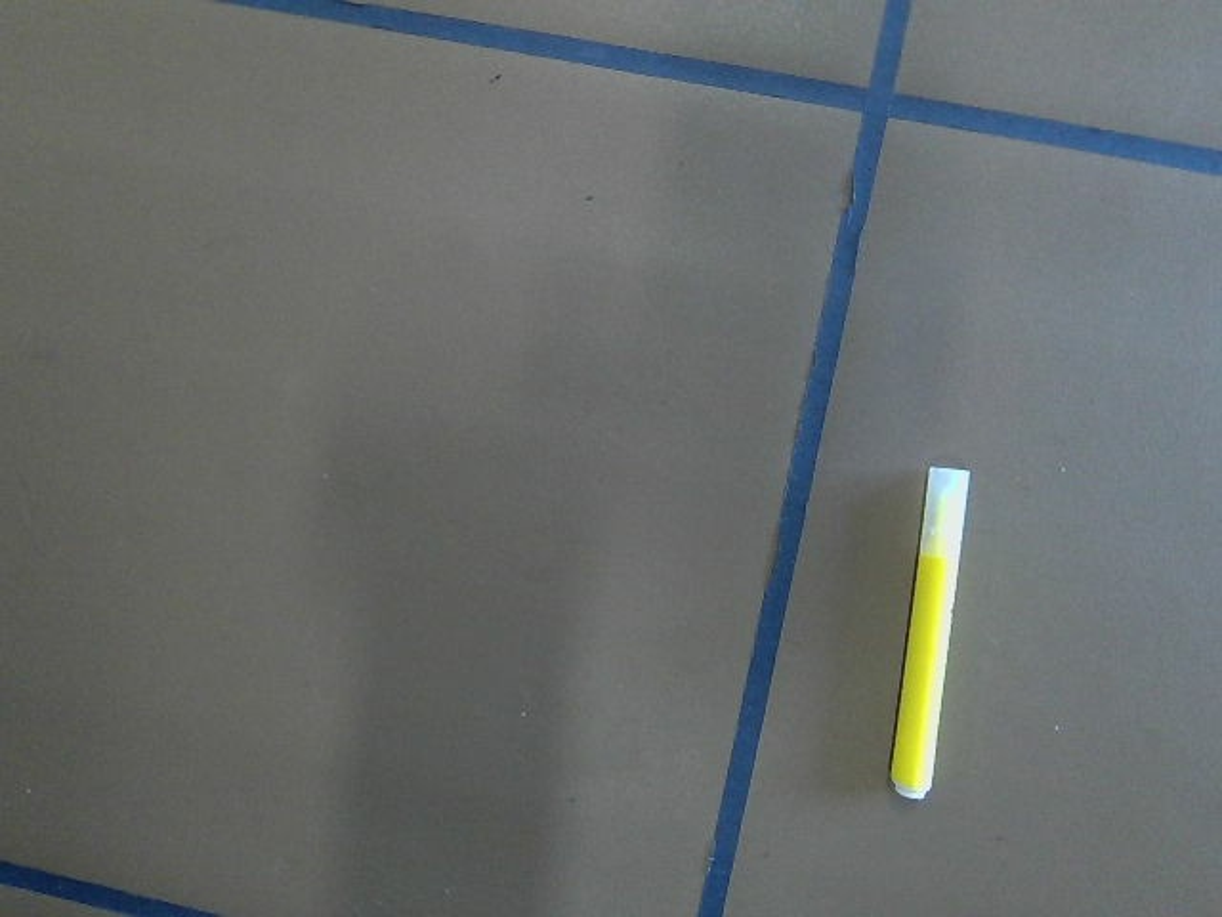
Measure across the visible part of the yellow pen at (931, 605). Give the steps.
Actual size ≈ 13.2 cm
Edge pixels: (908, 798), (949, 468)
Apparent size = sqrt((949 - 908)^2 + (798 - 468)^2) = 333 px
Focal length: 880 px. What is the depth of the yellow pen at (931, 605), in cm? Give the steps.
Distance from the camera = focal length * actual size / apparent size = 880 * 13.2 / 333 = 34.9 cm
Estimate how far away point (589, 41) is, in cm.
37.1
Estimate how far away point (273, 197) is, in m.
0.380
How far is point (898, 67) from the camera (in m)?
0.363
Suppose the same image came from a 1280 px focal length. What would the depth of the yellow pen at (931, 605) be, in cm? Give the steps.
Distance from the camera = focal length * actual size / apparent size = 1280 * 13.2 / 333 = 50.7 cm
